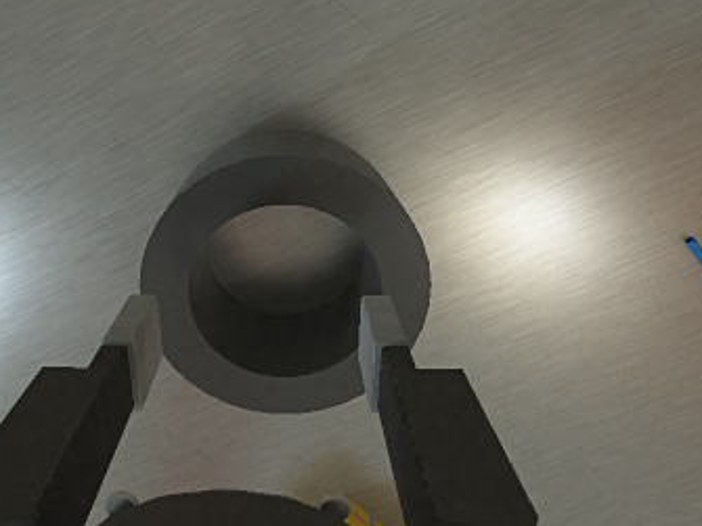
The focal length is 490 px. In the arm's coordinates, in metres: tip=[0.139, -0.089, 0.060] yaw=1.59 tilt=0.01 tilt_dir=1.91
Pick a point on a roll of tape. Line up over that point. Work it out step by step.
Roll of tape: at (267, 342)
Spot straight below the gripper: (267, 236)
Error right in the image ≈ 0.000 m
Error up in the image ≈ -0.042 m
Image right, in the arm's axes = (cos(yaw), sin(yaw)) = (cos(1.59), sin(1.59)) = (-0.019, 1.000)
Image up, in the arm's axes = (-sin(yaw), cos(yaw)) = (-1.000, -0.019)
Move = error right × image right + error up × image up = 0.000 × (-0.019, 1.000) + (-0.042) × (-1.000, -0.019) = (0.042, 0.001) m
Goal = tip + move = (0.139, -0.089) + (0.042, 0.001) = (0.181, -0.088) m
Distance to move = √(0.042² + 0.001²) = 0.042 m
Lined up before moving (within 0.02 m)? 0.042 ≥ 0.02, so no
